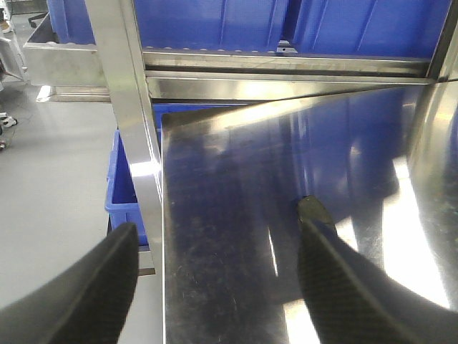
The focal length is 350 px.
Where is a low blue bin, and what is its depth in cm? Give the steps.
Pixel: (369, 28)
Edges: (284, 29), (441, 29)
Size in the image = 441 - 284 = 157 px
True size ≈ 30.2 cm
Distance = focal length × true size / size in the image = 350 × 30.2 / 157 = 67.3 cm
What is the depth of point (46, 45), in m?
0.588
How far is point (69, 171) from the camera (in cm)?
170.8
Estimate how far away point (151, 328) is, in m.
1.073
